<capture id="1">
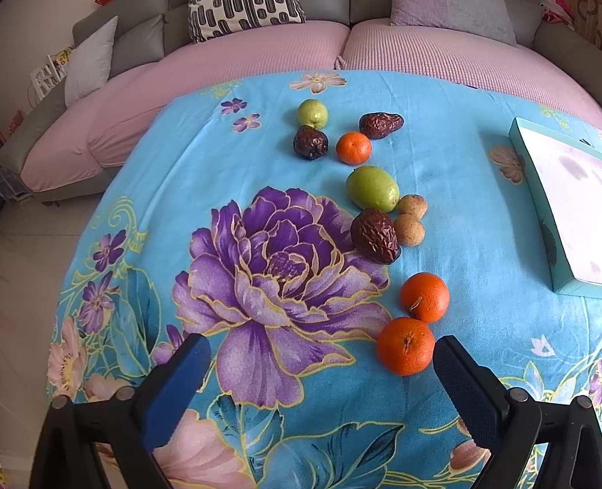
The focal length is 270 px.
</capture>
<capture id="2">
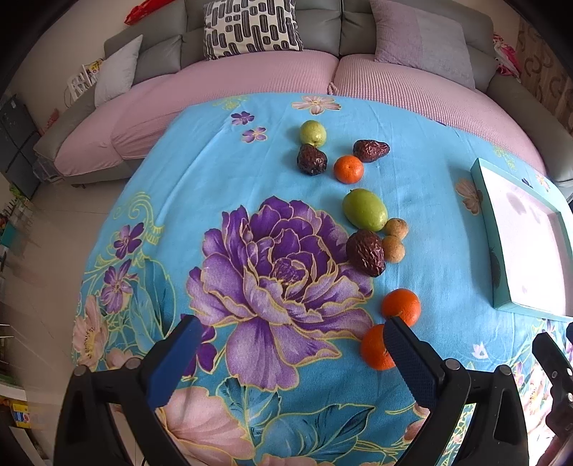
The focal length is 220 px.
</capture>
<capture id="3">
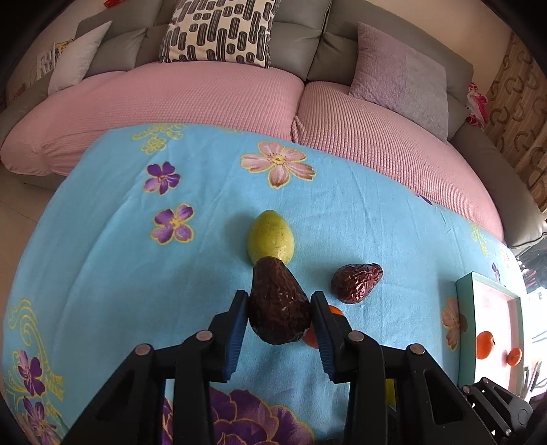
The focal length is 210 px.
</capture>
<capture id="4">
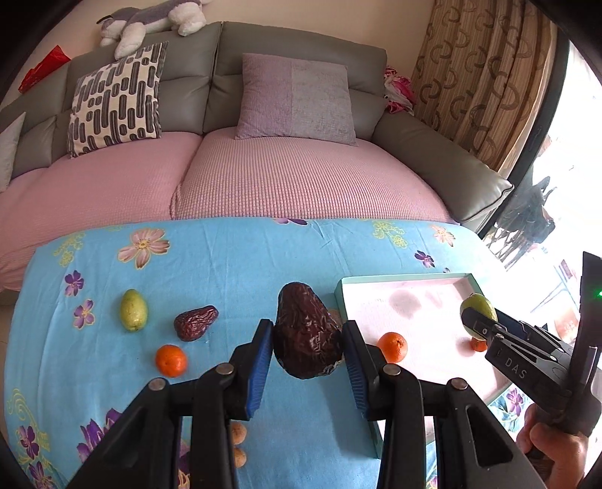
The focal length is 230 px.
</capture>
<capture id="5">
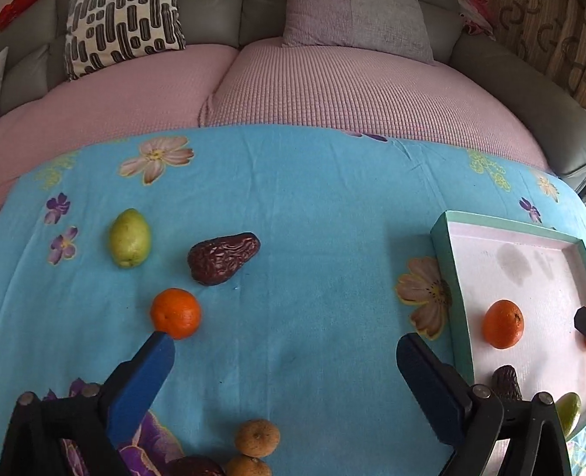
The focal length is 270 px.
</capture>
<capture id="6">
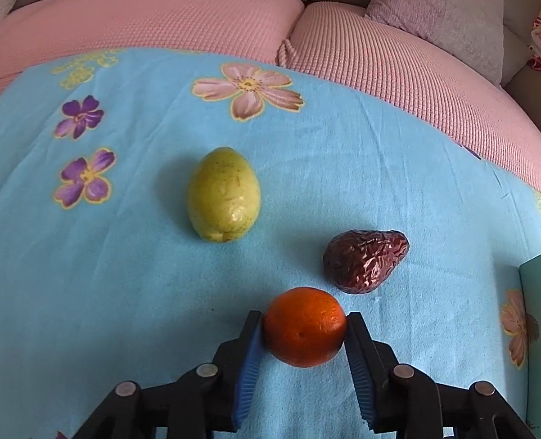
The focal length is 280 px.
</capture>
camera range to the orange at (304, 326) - 4.0 inches
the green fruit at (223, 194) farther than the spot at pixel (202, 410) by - 2.7 inches
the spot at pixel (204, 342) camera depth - 4.5 inches
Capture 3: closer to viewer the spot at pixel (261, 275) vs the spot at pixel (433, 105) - The spot at pixel (261, 275)
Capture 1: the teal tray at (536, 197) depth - 7.9 inches
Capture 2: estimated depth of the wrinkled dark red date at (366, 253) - 7.3 inches
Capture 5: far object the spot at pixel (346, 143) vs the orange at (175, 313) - The spot at pixel (346, 143)
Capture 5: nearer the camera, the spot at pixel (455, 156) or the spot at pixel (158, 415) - The spot at pixel (158, 415)
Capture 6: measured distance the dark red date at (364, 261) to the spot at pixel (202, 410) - 3.9 inches
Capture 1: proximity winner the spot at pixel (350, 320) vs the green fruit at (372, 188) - The spot at pixel (350, 320)
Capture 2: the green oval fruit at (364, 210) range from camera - 8.0 inches
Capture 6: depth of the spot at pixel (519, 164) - 12.2 inches
